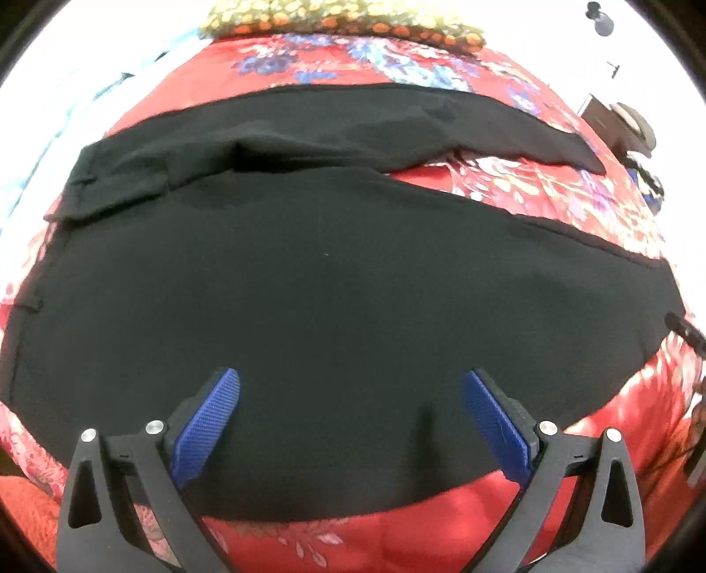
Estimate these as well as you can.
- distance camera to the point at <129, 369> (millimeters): 110
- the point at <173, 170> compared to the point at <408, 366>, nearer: point at <408, 366>
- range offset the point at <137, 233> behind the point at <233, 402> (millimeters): 50
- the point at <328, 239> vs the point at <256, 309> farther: point at <328, 239>
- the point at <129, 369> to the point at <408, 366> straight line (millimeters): 155
